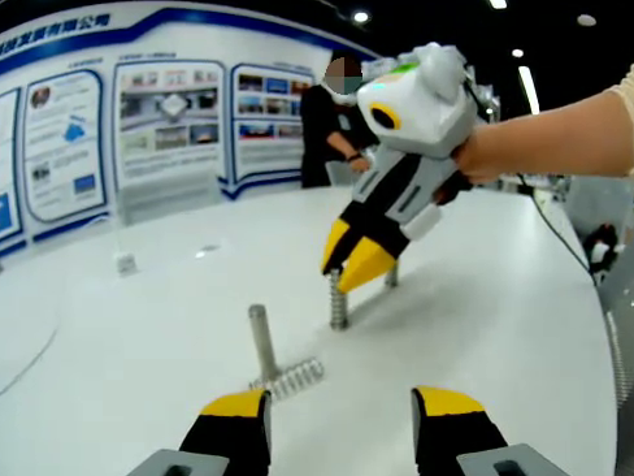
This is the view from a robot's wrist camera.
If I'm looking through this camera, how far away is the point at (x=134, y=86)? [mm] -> Approximately 1497 millimetres.
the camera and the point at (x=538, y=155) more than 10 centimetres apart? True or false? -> true
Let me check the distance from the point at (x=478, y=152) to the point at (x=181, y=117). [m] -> Just about 2.219 metres.
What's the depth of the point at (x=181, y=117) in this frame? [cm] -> I'd say 183.5 centimetres.
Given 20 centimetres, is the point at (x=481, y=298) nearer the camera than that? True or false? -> false
